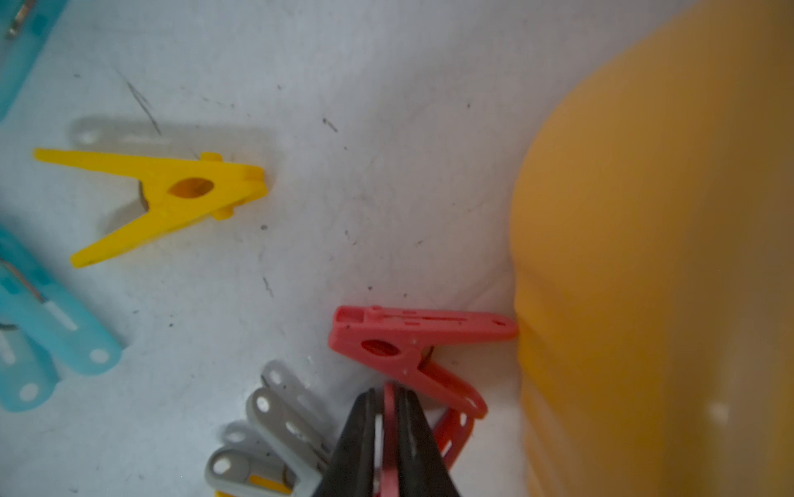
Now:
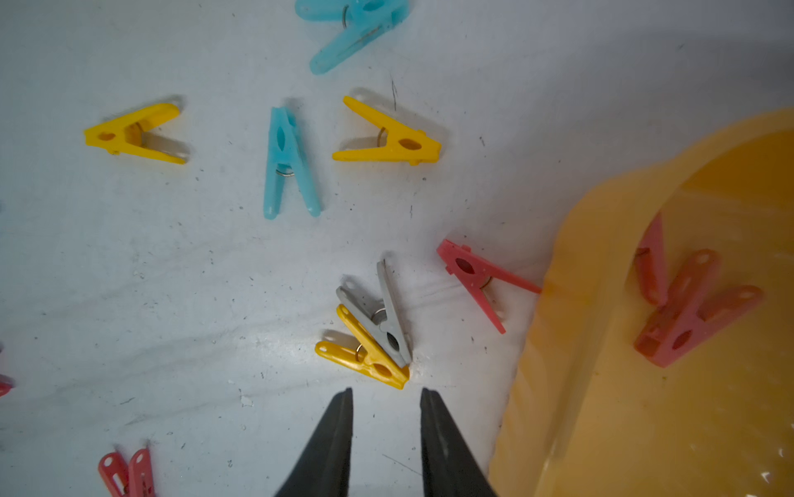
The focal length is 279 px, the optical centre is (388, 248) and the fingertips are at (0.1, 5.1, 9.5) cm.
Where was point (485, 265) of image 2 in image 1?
[413, 333]
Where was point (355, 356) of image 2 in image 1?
out of view
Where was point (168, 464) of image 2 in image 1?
out of view
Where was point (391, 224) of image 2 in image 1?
[247, 319]
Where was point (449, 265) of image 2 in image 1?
[355, 356]
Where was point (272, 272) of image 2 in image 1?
[102, 469]
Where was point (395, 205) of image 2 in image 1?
[238, 287]
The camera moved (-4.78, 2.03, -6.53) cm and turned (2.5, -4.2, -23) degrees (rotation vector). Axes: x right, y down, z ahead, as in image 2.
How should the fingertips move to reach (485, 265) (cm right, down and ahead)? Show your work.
Match in image 1: (413, 333)
Lens distortion: small
With the camera's turn undone = (413, 333) rotated by (-2.5, 4.2, 23) degrees = (395, 354)
Parallax in x = 395 − 485 = -90 px
Pixels from centre = 395 − 388 = 7 px
Depth = (focal length × move right − pixels from centre × move ahead) / parallax = (279 × (-4.78) − 7 × (-6.53)) / (-90) = (-1333.62 − (-45.71)) / (-90) = -1287.91 / (-90) = 14.3 cm
Right of the camera = (x − centre x) × depth / focal length = (485 − 388) × 14.3 / 279 = 5.0 cm
Down from the camera = (y − centre y) × depth / focal length = (265 − 248) × 14.3 / 279 = 0.9 cm
Offset = (right, down, depth) − fingertips = (5.0, 0.9, 14.3) − (0.1, 5.1, 9.5) = (4.9, -4.2, 4.8) cm
Would the fingertips close on that exact spot? no
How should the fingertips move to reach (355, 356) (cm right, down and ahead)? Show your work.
Match in image 1: out of view, so can't triangulate
Depth by eye ≈ 16.7 cm
Right of the camera ≈ -2.0 cm
Down from the camera ≈ 6.1 cm
Offset = (right, down, depth) − fingertips = (-2.0, 6.1, 16.7) − (0.1, 5.1, 9.5) = (-2.1, 1.0, 7.2) cm
Would the fingertips close on that exact spot? no
